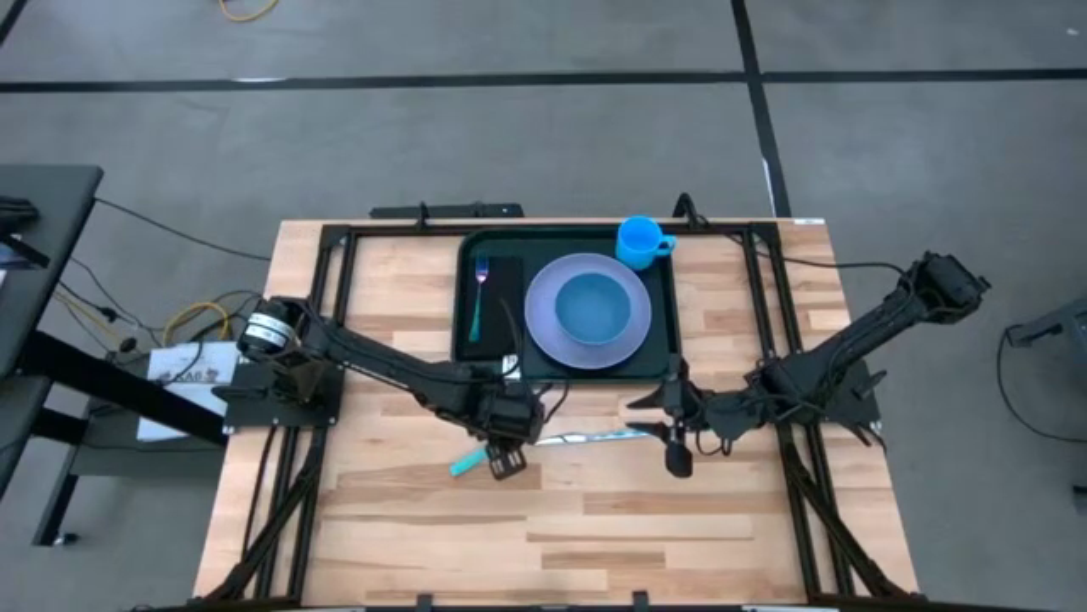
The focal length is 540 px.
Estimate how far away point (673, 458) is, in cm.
78.5
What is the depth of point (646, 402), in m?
0.865
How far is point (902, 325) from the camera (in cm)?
69.3
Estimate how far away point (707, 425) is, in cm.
80.0
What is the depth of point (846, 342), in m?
0.724
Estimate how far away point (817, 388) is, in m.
0.733
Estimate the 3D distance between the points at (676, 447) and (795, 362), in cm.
20.5
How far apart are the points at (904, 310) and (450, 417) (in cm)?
60.2
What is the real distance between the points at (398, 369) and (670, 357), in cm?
42.1
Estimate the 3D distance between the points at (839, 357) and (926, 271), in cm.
16.6
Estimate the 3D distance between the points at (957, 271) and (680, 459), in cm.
44.5
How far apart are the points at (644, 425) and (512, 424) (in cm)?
22.5
